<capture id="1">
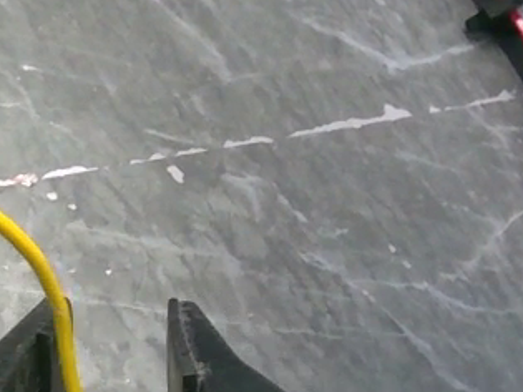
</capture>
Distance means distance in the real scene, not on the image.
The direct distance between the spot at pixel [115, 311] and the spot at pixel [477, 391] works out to 18.9 centimetres.
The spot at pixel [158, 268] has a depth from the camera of 28.1 centimetres.
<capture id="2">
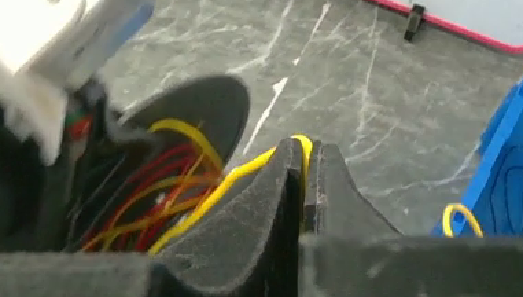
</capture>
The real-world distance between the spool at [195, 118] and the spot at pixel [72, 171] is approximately 11.6 centimetres.
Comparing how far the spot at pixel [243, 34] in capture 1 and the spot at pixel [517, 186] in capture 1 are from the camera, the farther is the spot at pixel [517, 186] in capture 1.
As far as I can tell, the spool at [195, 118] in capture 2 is 33.8 centimetres from the camera.
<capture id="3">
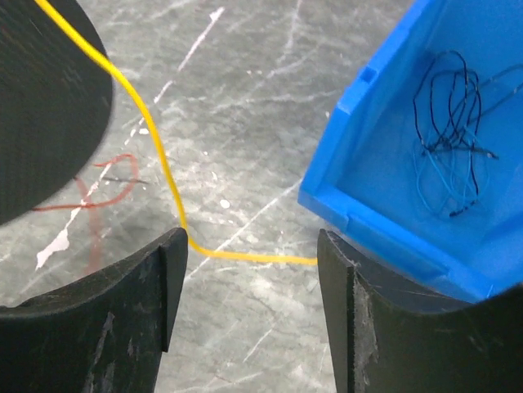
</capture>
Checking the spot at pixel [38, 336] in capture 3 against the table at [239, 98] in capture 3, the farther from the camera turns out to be the table at [239, 98] in capture 3.
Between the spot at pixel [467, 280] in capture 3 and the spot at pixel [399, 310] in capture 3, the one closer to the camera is the spot at pixel [399, 310] in capture 3.
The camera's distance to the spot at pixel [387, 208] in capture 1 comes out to 38.2 centimetres.
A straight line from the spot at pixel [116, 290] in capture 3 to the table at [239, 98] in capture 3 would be 29.6 centimetres long.
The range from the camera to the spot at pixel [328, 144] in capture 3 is 22.6 centimetres.
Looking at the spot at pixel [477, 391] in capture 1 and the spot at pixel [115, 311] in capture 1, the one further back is the spot at pixel [477, 391] in capture 1.
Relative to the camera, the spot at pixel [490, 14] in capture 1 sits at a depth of 50.0 centimetres.
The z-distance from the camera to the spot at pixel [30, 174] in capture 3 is 12.8 centimetres.
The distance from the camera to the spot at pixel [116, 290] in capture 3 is 8.3 centimetres.
